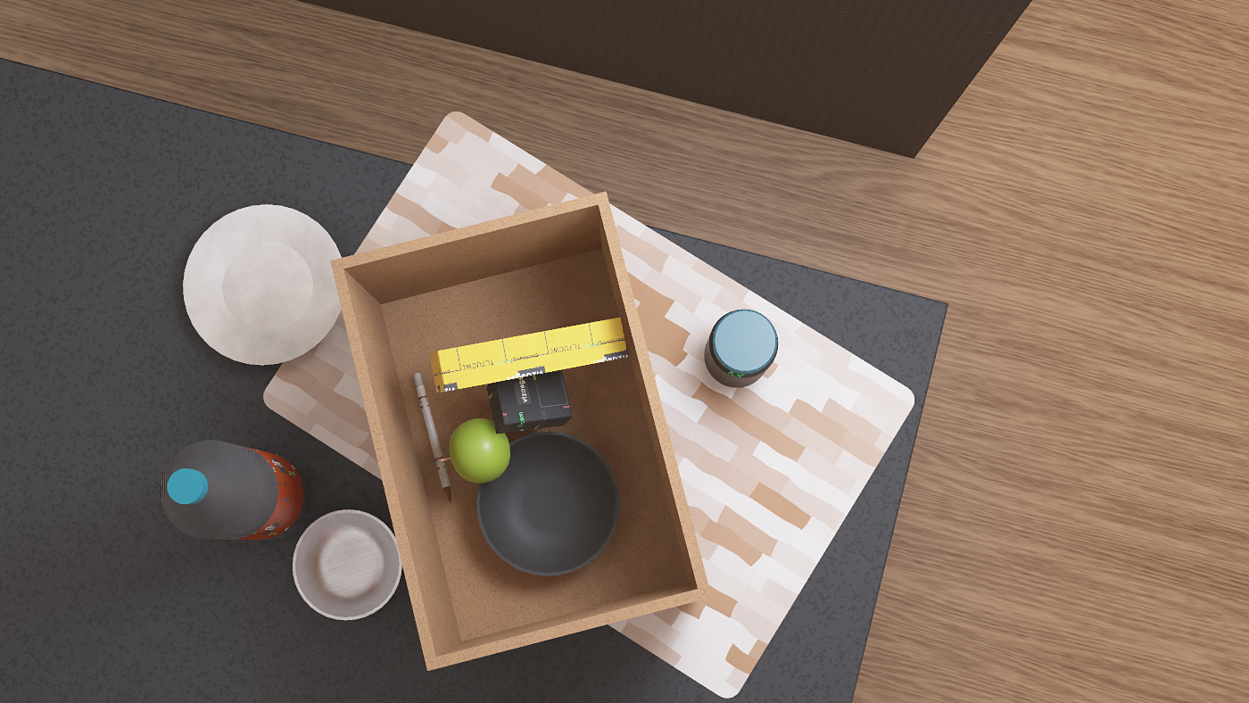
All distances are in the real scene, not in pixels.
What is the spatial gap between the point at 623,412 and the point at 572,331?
19.7 centimetres

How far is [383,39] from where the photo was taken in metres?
2.409

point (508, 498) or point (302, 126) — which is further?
point (302, 126)

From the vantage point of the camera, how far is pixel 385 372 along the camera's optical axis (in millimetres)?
1545

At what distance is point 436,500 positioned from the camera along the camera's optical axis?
1.621 metres

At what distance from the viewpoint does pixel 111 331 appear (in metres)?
1.646

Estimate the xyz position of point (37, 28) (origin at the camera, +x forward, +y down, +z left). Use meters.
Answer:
(2.412, -0.496, 0.903)

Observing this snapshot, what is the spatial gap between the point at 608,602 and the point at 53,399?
617 mm

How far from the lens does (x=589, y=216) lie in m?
1.478

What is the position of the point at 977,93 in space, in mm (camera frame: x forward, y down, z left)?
(2397, -395, -539)

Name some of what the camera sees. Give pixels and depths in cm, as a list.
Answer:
- bottle (234, 492): 136.6 cm
- bowl (347, 565): 161.3 cm

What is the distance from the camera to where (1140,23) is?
94.86 inches

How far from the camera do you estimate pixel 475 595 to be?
1609mm

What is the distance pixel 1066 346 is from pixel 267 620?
4.259 ft

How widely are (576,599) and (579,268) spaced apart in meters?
0.344

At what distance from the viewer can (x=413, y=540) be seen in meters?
1.436

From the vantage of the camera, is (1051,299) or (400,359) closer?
(400,359)
